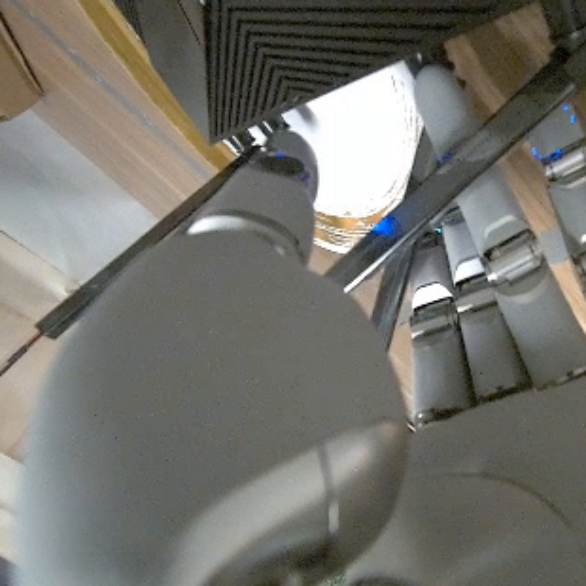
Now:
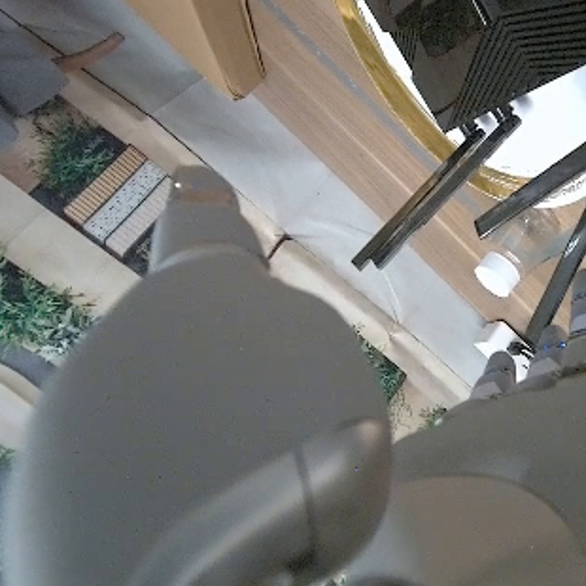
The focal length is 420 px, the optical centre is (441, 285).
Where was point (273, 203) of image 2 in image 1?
[63, 251]
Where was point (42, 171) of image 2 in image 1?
out of view
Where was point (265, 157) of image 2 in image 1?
[53, 194]
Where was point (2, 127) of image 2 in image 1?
out of view
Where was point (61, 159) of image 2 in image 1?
out of view
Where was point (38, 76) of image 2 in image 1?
out of view
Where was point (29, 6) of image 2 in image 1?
out of view
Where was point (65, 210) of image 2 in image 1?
out of view
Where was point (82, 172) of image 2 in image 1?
out of view
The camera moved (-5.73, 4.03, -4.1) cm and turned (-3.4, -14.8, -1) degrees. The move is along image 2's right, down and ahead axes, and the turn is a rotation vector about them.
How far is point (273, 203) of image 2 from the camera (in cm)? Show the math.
In image 1: (63, 251)
Lens distortion: small, but non-square pixels can throw off triangulation
Depth ≈ 69.4 cm
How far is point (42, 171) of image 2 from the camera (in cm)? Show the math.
In image 1: out of view, so can't triangulate
Depth ≈ 59.2 cm
